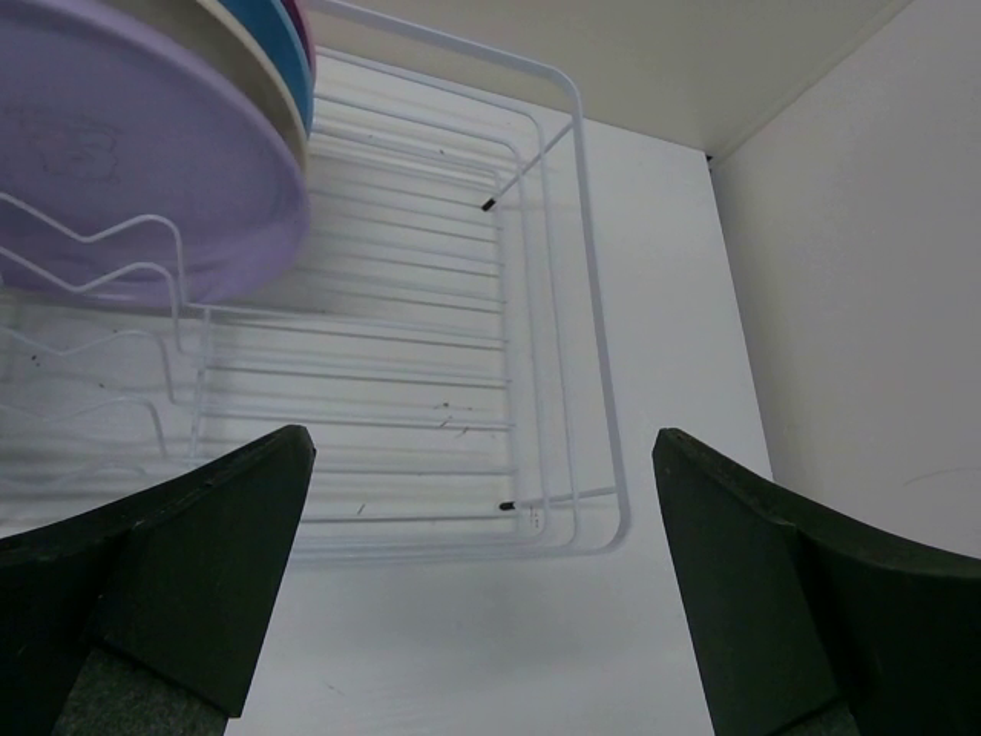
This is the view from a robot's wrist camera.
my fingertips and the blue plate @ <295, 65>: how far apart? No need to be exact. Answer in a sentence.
That's about 0.22 meters.
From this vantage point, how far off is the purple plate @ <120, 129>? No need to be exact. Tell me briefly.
About 0.24 meters from the camera.
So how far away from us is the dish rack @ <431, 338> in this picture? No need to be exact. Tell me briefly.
Roughly 0.42 meters from the viewpoint.
